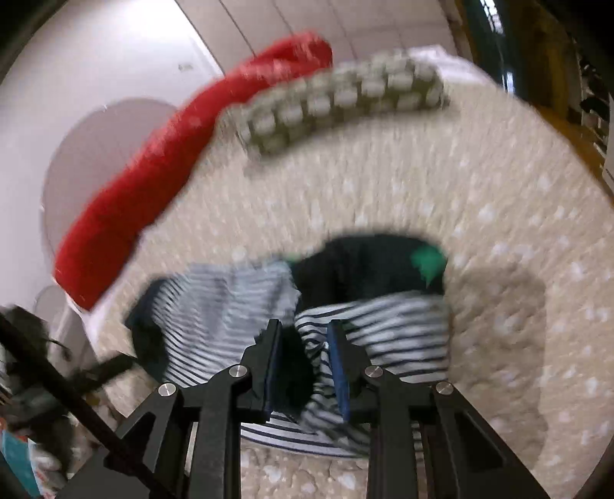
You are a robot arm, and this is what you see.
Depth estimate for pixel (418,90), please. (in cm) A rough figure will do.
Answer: 27 cm
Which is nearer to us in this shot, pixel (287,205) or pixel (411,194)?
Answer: pixel (411,194)
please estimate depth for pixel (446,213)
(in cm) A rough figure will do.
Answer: 18 cm
